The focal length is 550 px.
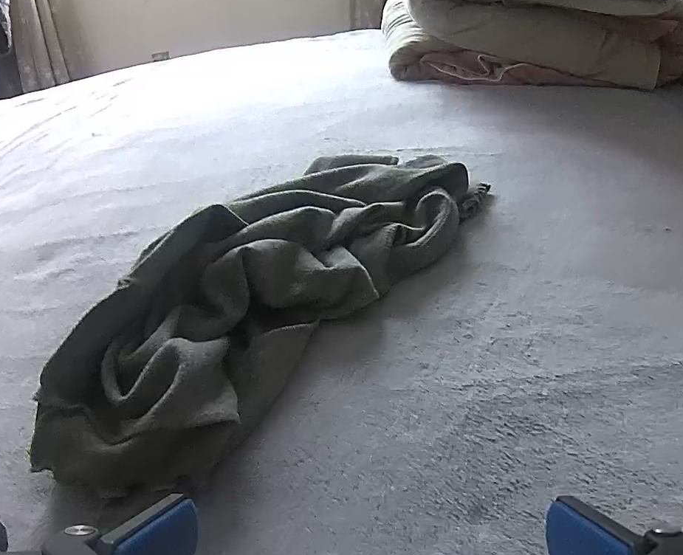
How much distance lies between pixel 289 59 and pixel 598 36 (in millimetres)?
650

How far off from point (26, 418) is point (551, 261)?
0.371m

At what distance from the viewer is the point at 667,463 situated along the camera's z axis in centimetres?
22.1

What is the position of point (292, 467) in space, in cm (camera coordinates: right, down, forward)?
(-2.4, 8.9, 24.8)

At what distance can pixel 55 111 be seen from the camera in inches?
44.30

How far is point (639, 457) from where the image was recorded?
228mm

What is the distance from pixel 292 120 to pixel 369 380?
1.715 feet

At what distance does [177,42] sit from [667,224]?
247.2 centimetres

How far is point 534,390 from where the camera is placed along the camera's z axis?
274 mm

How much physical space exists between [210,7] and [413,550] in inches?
101.78

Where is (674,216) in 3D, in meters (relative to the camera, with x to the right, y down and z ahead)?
(0.295, -0.065, 0.427)

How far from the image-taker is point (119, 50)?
2.368 meters

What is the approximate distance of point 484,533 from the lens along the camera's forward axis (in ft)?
0.678

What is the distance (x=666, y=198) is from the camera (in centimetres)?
45.8

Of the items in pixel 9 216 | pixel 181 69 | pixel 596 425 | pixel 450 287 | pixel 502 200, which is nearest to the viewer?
pixel 596 425

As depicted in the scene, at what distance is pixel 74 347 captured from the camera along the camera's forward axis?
0.255 m

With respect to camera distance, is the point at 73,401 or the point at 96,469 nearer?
the point at 96,469

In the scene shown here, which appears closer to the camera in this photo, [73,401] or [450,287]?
[73,401]

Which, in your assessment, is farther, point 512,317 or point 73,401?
point 512,317

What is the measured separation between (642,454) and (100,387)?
0.272 metres

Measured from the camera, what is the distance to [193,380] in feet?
0.802

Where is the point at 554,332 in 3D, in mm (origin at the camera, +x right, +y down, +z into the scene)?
(128, 31, 313)

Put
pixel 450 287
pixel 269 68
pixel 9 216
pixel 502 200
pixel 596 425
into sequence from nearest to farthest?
1. pixel 596 425
2. pixel 450 287
3. pixel 502 200
4. pixel 9 216
5. pixel 269 68
